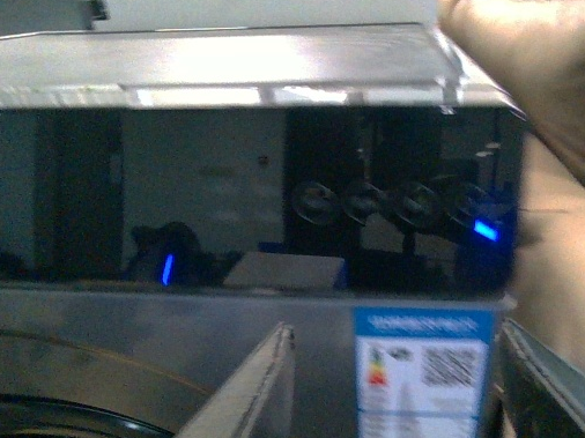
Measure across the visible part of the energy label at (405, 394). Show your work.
Real size: about 7.0 cm
Endpoints: (356, 393), (485, 397)
Size in pixels = sqrt((485 - 356)^2 + (397 - 393)^2) = 129 px
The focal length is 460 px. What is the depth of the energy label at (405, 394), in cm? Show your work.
Depth = focal length * real size / size in pixels = 460 * 7.0 / 129 = 25.0 cm
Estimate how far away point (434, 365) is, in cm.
24.0
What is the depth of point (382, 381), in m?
0.248
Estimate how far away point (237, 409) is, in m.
0.071
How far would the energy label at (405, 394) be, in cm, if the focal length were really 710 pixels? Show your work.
Depth = focal length * real size / size in pixels = 710 * 7.0 / 129 = 38.5 cm
